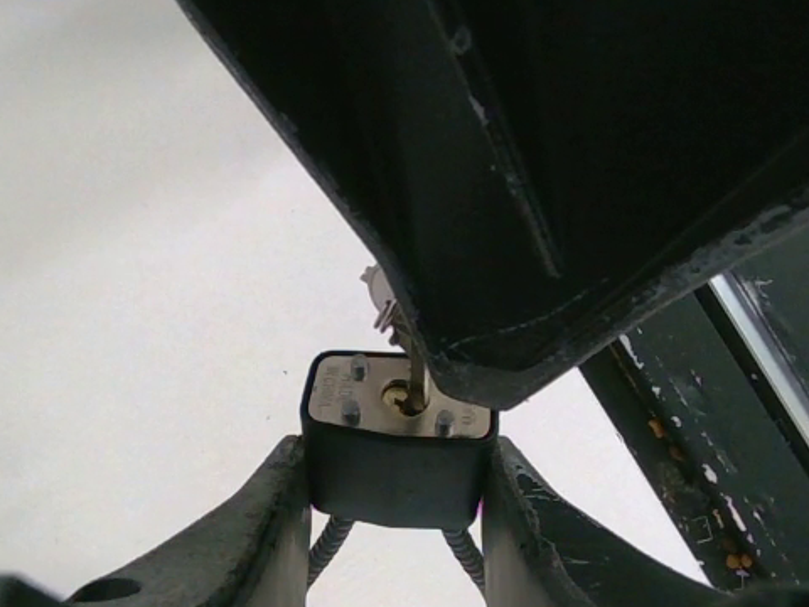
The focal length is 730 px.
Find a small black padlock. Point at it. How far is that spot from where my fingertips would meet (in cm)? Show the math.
Where the fingertips would meet: pixel (401, 450), depth ≈ 14.9 cm
Small black padlock: pixel (395, 459), depth ≈ 12.5 cm
Ahead = object depth − fingertip depth = 12.5 − 14.9 = -2.4 cm
Right of the fingertips ≈ -0.1 cm
Down from the fingertips ≈ -0.1 cm
Total distance = √(ahead² + right² + down²) = √((-2.4)² + (-0.1)² + (-0.1)²) = 2.4 cm
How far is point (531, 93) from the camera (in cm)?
6.4
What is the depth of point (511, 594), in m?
0.10
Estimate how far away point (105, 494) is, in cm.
34.1
